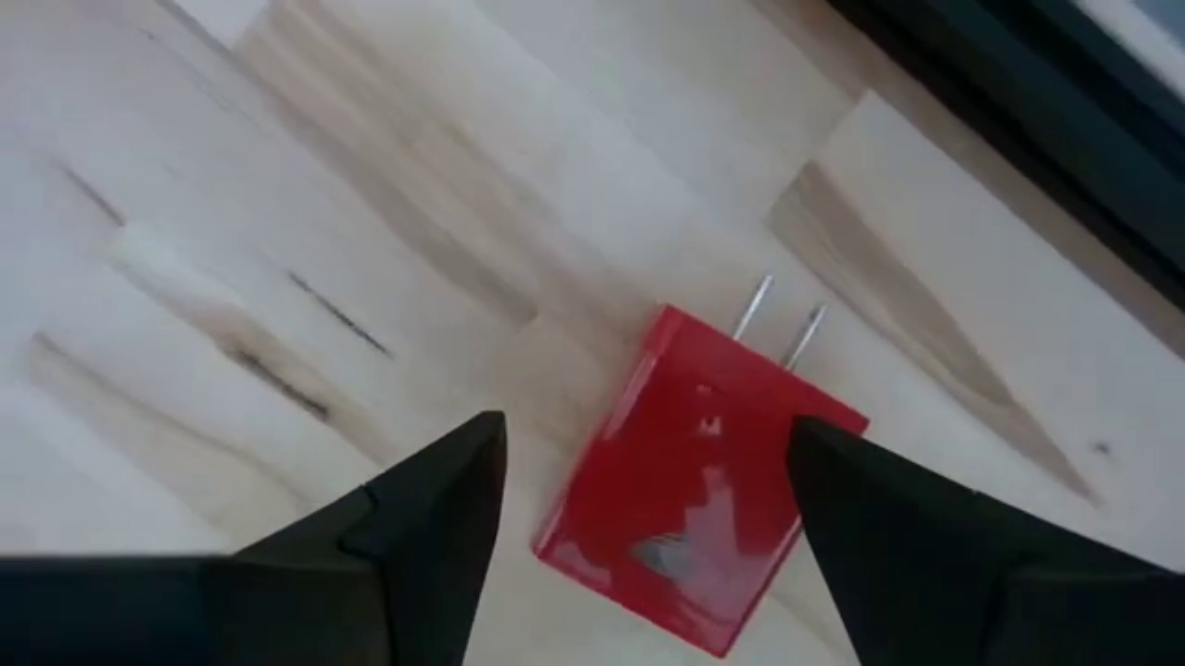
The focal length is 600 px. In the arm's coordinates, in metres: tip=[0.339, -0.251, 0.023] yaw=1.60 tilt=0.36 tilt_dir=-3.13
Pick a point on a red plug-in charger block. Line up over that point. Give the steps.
Red plug-in charger block: pixel (673, 526)
Going straight down, the gripper lands at: (642, 424)
Gap right in the image ≈ 0.007 m
Gap up in the image ≈ -0.022 m
Image right, in the arm's axes = (cos(yaw), sin(yaw)) = (cos(1.60), sin(1.60)) = (-0.029, 1.000)
Image up, in the arm's axes = (-sin(yaw), cos(yaw)) = (-1.000, -0.029)
Move = gap right * image right + gap up * image up = 0.007 * (-0.029, 1.000) + (-0.022) * (-1.000, -0.029) = (0.022, 0.008) m
Goal = tip + move = (0.339, -0.251) + (0.022, 0.008) = (0.361, -0.243) m
Distance to move = sqrt(0.022^2 + 0.008^2) = 0.023 m
Lined up already (within 0.02 m)? 0.023 >= 0.02, so no
